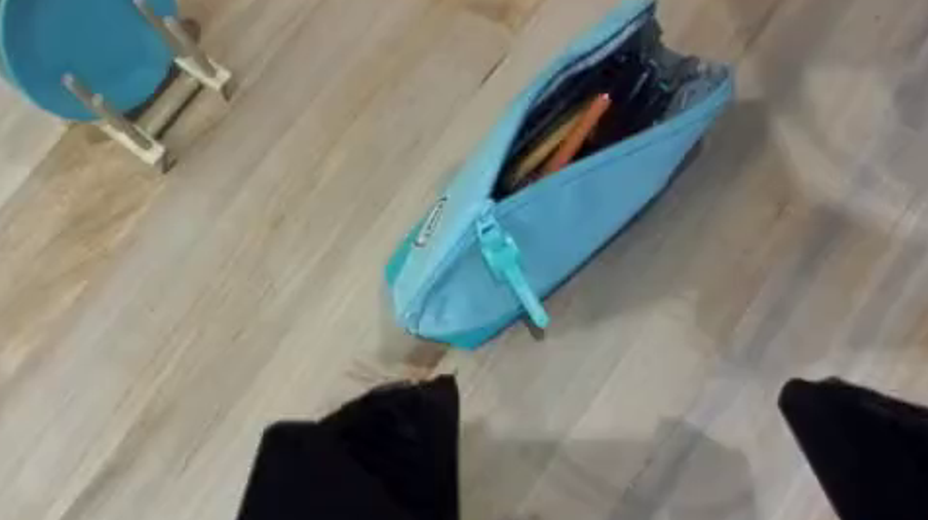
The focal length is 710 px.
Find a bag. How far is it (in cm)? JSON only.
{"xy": [498, 244], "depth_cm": 36.5}
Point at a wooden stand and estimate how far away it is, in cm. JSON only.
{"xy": [139, 133], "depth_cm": 46.4}
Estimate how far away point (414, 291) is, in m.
0.40
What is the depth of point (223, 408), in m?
0.45
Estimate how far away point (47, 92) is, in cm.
43.8
